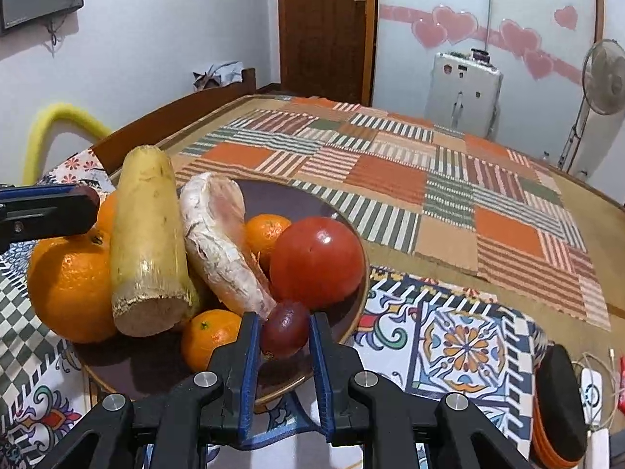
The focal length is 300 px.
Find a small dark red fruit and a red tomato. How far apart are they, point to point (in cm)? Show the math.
Small dark red fruit: pixel (285, 330), depth ≈ 11.5 cm
Red tomato: pixel (318, 264), depth ≈ 13.7 cm
Gap across the image ≈ 2.9 cm
Depth gap = 13.7 - 11.5 = 2.2 cm
Straight-line distance = √(gap across the image² + depth gap²) = √(2.9² + 2.2²) = 3.6 cm
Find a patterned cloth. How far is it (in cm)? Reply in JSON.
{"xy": [468, 203], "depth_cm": 58.4}
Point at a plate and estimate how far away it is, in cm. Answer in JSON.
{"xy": [135, 367], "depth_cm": 13.5}
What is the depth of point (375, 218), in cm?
54.7
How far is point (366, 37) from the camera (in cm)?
144.8
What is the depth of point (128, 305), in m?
0.096
